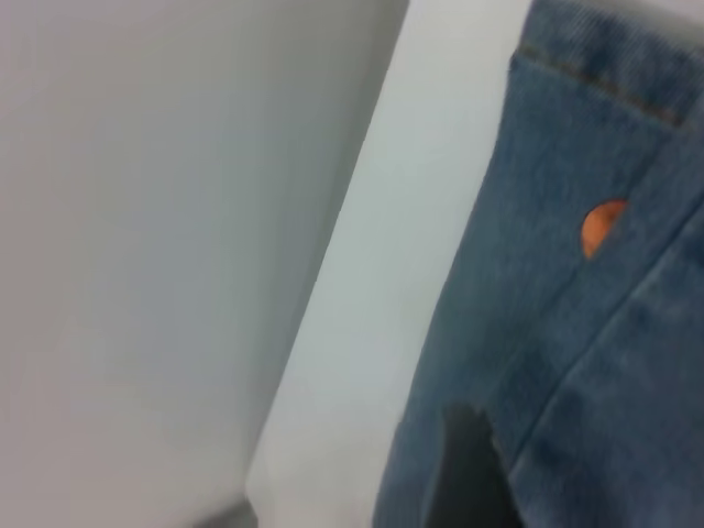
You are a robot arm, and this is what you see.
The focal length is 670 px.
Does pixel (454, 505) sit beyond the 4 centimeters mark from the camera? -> yes
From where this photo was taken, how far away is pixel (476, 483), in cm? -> 9.6 centimeters
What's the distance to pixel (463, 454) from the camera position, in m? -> 0.104 meters
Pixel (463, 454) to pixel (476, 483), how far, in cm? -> 0.8 centimeters
